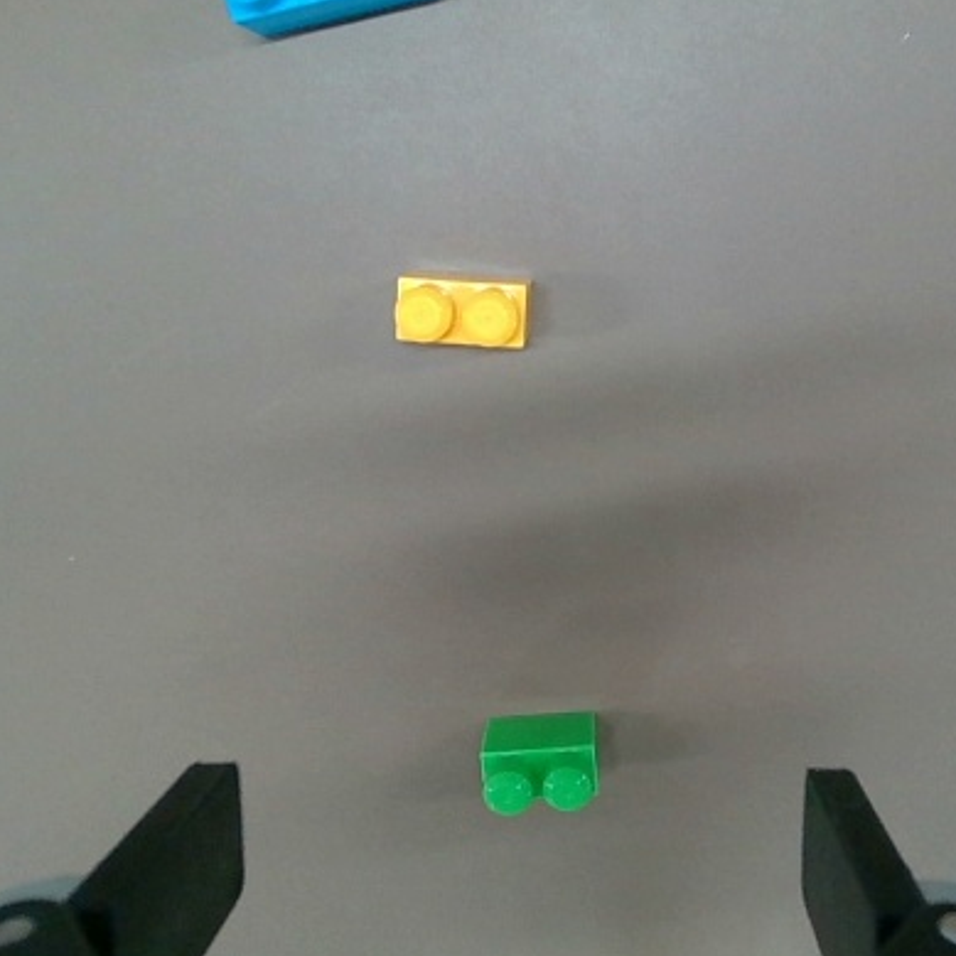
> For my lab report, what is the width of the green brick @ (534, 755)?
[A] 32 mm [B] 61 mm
B
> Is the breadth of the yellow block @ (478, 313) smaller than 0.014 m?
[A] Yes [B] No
B
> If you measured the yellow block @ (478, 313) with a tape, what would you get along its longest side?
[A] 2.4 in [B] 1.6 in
A
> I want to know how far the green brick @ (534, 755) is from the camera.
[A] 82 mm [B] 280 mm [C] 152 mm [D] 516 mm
D
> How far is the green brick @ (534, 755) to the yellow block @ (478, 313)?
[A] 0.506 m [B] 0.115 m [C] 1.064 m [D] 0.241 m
D
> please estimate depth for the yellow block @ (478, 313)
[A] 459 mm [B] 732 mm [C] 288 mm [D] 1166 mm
A
